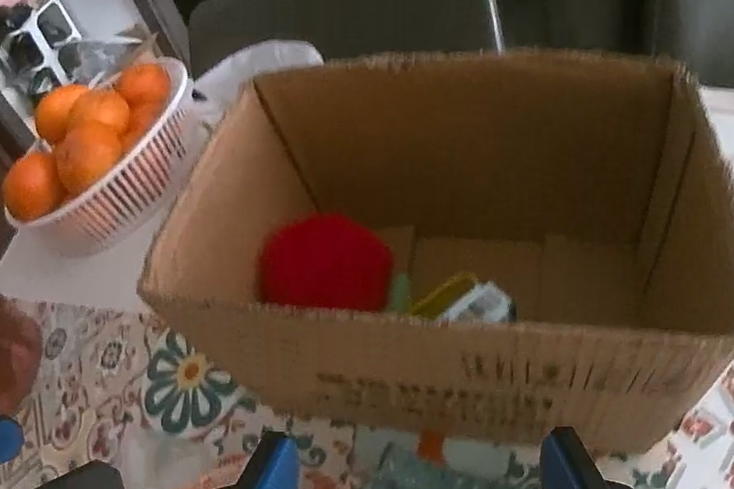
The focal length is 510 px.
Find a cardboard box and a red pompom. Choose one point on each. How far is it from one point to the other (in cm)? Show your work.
Cardboard box: pixel (575, 181), depth ≈ 27.8 cm
Red pompom: pixel (320, 263), depth ≈ 27.5 cm
Difference across the image ≈ 15.3 cm
Depth difference = 27.8 - 27.5 = 0.3 cm
Distance = sqrt(difference across the image^2 + depth difference^2) = sqrt(15.3^2 + 0.3^2) = 15.3 cm
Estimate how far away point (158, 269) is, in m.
0.198
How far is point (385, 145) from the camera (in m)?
0.284
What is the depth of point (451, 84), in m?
0.237
